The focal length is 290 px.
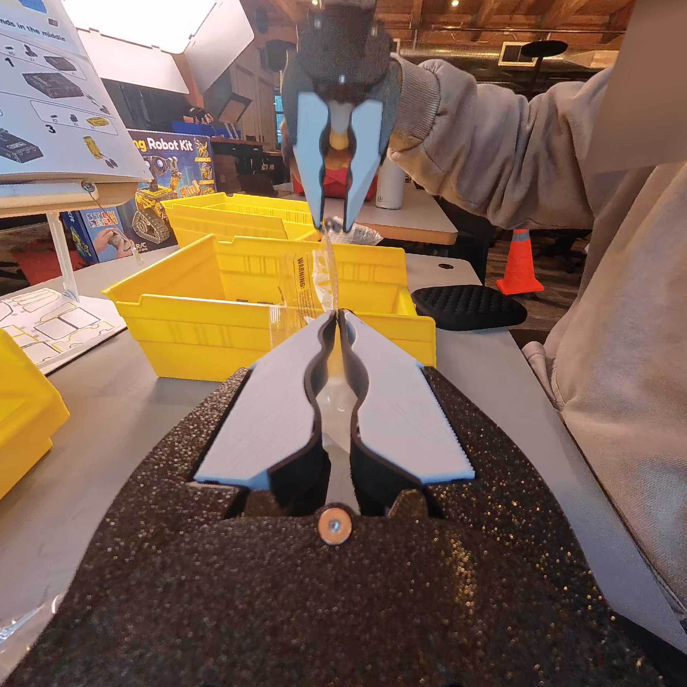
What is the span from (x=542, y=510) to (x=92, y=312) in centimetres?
49.0

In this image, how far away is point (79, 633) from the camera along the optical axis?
0.140ft

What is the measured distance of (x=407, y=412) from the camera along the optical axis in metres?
0.081

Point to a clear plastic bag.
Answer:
[316, 282]

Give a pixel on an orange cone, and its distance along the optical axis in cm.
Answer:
(518, 266), 230.1 cm

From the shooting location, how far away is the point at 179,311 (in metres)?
0.248

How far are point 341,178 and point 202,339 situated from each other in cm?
95.6

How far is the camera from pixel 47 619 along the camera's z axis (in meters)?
0.147

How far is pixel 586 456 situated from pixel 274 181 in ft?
16.176

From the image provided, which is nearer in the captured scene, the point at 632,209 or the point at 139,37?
the point at 632,209

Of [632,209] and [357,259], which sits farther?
[357,259]

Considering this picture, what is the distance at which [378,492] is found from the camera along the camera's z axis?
7.5cm

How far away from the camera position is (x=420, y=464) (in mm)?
67

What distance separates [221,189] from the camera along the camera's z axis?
2.835 ft

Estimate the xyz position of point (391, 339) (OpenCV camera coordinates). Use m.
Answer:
(0.044, -0.003, 0.261)

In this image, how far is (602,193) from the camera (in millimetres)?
313

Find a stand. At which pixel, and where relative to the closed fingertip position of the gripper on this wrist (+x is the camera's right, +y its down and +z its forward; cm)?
[63,258], offset (-34.6, -9.1, 20.4)

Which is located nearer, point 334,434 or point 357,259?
point 334,434

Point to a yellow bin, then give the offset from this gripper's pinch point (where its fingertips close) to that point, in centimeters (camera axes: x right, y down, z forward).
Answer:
(208,327), offset (-12.2, 0.0, 10.8)

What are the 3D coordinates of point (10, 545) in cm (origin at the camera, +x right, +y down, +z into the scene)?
(-20.1, 12.2, 17.5)
